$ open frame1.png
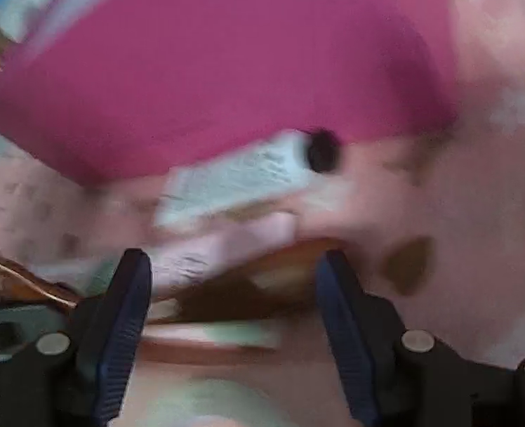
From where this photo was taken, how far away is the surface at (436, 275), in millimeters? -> 121 mm
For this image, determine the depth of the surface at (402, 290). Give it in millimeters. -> 126 mm
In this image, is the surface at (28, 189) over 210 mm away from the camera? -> yes
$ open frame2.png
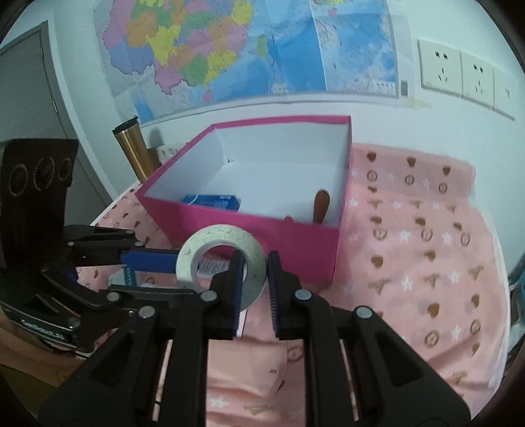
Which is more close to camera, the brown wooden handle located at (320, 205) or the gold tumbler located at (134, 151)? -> the brown wooden handle
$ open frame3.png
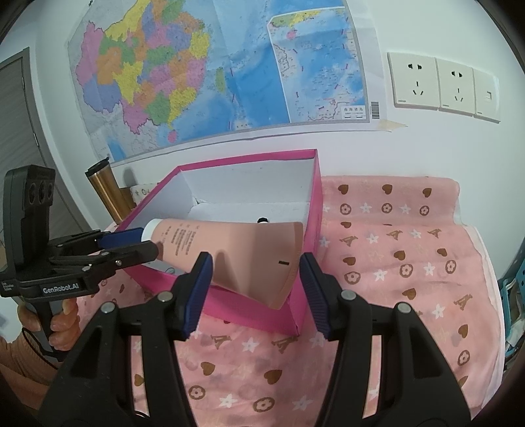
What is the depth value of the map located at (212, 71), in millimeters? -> 294 mm
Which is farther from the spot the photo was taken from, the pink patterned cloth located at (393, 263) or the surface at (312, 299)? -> the pink patterned cloth located at (393, 263)
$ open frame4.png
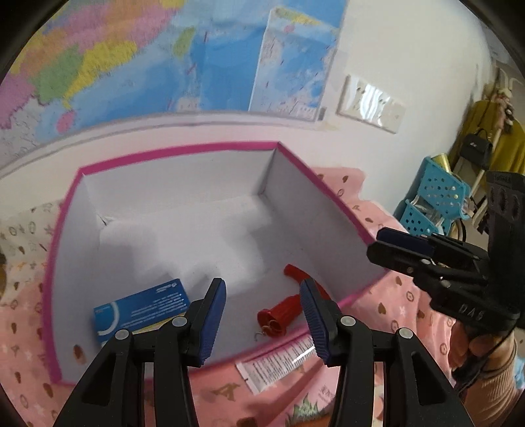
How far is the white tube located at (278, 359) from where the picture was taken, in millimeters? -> 177 mm
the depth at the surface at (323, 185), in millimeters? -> 231 mm
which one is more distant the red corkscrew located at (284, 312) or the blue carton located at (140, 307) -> the red corkscrew
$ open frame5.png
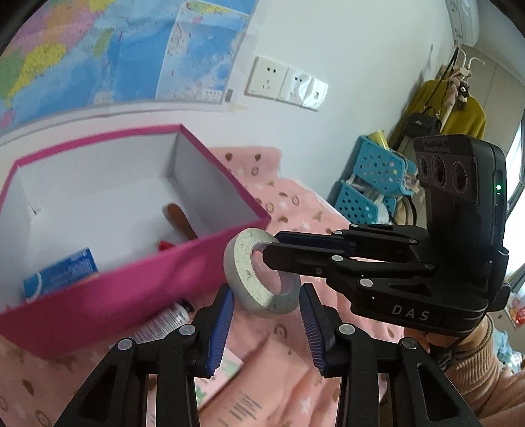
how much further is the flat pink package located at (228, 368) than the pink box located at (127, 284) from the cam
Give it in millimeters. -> 35 mm
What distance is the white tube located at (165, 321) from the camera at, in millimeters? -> 174 mm
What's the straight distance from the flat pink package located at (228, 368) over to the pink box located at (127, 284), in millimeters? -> 122 mm
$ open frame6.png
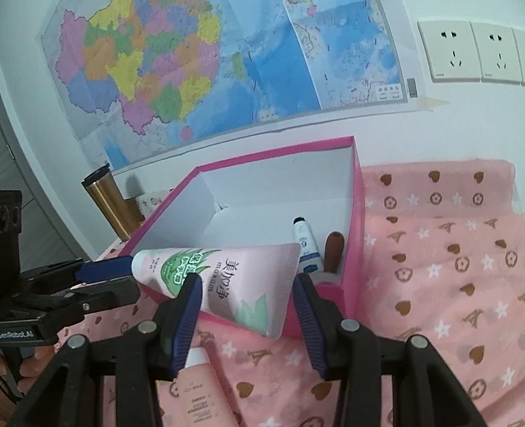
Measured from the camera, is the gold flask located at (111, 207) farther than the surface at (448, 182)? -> yes
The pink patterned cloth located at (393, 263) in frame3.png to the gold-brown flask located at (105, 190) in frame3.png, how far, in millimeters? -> 662 mm
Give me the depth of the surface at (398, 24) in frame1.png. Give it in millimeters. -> 107 mm
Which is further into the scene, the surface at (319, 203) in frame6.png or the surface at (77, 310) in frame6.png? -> the surface at (319, 203) in frame6.png
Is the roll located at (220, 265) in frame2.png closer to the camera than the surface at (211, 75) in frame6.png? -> yes
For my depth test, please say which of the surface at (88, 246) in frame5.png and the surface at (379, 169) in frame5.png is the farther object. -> the surface at (379, 169) in frame5.png
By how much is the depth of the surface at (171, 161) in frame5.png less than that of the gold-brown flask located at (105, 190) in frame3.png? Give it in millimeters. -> 100 mm
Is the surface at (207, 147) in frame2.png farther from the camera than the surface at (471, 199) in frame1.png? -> yes
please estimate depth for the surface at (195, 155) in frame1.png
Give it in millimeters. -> 212 mm
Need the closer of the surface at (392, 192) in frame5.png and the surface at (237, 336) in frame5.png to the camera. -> the surface at (237, 336) in frame5.png
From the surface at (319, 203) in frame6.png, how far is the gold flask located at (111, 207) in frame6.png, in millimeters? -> 474 mm
